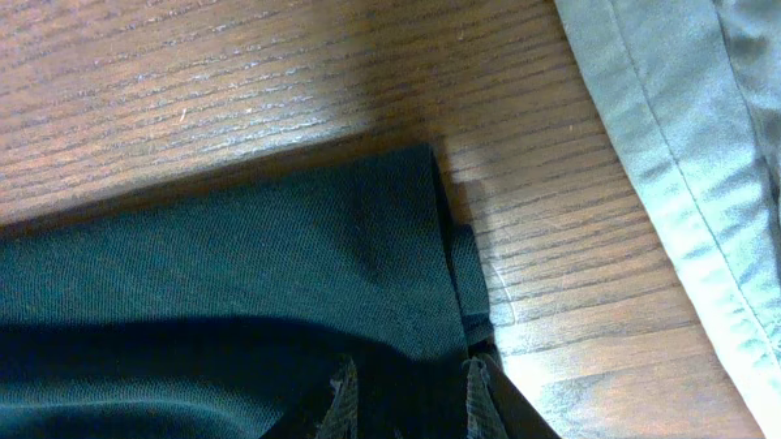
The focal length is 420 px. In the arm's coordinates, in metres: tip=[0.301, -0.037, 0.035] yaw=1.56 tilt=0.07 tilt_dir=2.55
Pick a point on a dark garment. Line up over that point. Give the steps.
Dark garment: pixel (241, 325)
Spot straight below the gripper: (408, 304)
Offset right in the image ≈ -0.055 m
Offset up in the image ≈ -0.011 m
Image right, in the arm's axes = (cos(yaw), sin(yaw)) = (cos(1.56), sin(1.56)) = (0.011, 1.000)
Image up, in the arm's axes = (-sin(yaw), cos(yaw)) = (-1.000, 0.011)
Move = offset right × image right + offset up × image up = -0.055 × (0.011, 1.000) + (-0.011) × (-1.000, 0.011) = (0.010, -0.055) m
New position = tip + move = (0.301, -0.037) + (0.010, -0.055) = (0.311, -0.092) m
Distance to move = √(0.010² + (-0.055)²) = 0.056 m
Lined up to begin with (within 0.02 m)? 0.056 ≥ 0.02, so no
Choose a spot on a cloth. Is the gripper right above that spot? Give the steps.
Cloth: pixel (699, 65)
Spot straight below the gripper: (408, 304)
Offset right in the image ≈ 0.074 m
Offset up in the image ≈ 0.069 m
Image right, in the arm's axes = (cos(yaw), sin(yaw)) = (cos(1.56), sin(1.56)) = (0.011, 1.000)
Image up, in the arm's axes = (-sin(yaw), cos(yaw)) = (-1.000, 0.011)
Move = offset right × image right + offset up × image up = 0.074 × (0.011, 1.000) + 0.069 × (-1.000, 0.011) = (-0.068, 0.075) m
New position = tip + move = (0.301, -0.037) + (-0.068, 0.075) = (0.233, 0.038) m
Distance to move = √((-0.068)² + 0.075²) = 0.101 m
Lined up (within 0.02 m)? 0.101 ≥ 0.02, so no
